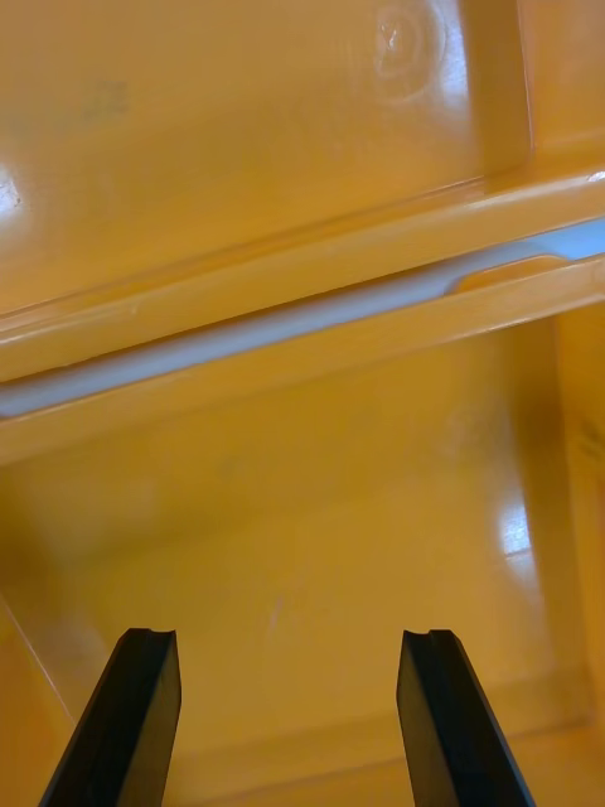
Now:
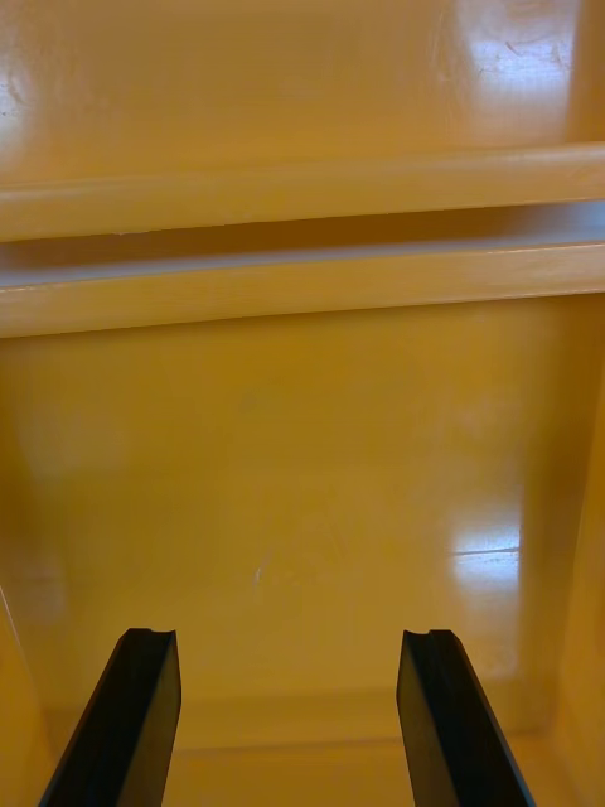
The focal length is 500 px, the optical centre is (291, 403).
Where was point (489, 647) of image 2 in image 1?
[519, 646]
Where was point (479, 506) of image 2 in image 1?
[483, 515]
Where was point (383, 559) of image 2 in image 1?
[399, 577]
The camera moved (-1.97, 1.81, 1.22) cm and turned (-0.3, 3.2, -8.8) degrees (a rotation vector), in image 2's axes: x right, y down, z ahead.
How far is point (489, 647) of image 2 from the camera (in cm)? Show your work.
In image 1: (519, 646)
Lens distortion: small
With the camera's turn undone = (519, 646) rotated by (0.3, -3.2, 8.8) degrees = (447, 667)
Disparity in x = 447 - 489 = -42 px
Pixels from centre = 447 - 291 = 156 px
Depth = (focal length * move right - pixels from centre * move ahead) / disparity = (500 * (-1.97) - 156 * 1.22) / (-42) = (-985 - 190.32) / (-42) = -1175.32 / (-42) = 28.0 cm
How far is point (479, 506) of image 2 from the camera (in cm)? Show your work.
In image 1: (483, 515)
Lens distortion: small
With the camera's turn undone = (483, 515) rotated by (0.3, -3.2, 8.8) degrees = (433, 536)
Disparity in x = 433 - 479 = -46 px
Pixels from centre = 433 - 291 = 142 px
Depth = (focal length * move right - pixels from centre * move ahead) / disparity = (500 * (-1.97) - 142 * 1.22) / (-46) = (-985 - 173.24) / (-46) = -1158.24 / (-46) = 25.2 cm
